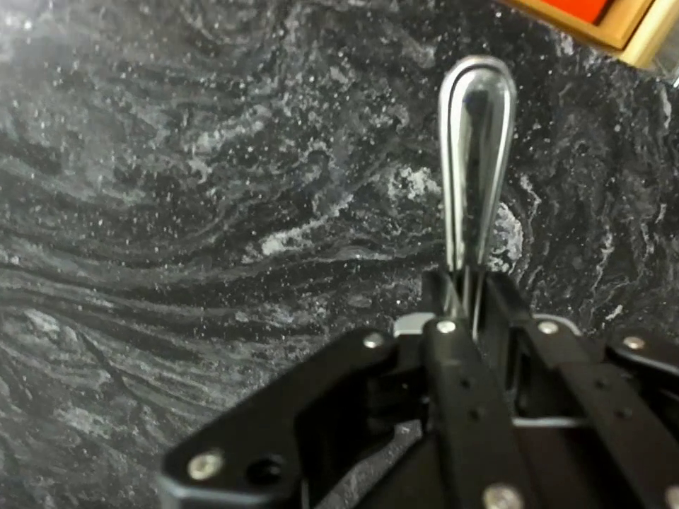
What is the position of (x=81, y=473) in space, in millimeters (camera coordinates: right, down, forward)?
(-210, 179, 439)

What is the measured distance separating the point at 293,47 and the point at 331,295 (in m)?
0.15

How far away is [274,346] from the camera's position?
1.182 feet

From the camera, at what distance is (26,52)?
0.29m

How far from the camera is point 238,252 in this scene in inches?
12.98

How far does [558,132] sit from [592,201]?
47 mm

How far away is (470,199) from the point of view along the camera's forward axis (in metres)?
0.15

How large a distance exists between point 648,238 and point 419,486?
0.907 feet

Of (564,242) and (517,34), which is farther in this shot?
(564,242)

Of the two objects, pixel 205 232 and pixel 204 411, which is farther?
pixel 204 411

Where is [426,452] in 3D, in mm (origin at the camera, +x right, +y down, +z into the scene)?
(15, 34, 89)

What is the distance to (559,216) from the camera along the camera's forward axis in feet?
0.97

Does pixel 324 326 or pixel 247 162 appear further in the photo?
pixel 324 326

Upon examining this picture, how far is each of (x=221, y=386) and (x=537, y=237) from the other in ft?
0.79

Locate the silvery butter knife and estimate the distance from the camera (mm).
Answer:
[477, 141], 151 mm

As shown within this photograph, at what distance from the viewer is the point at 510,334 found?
0.14 m

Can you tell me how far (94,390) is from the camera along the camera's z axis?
0.40 metres

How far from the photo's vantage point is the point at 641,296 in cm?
31.2
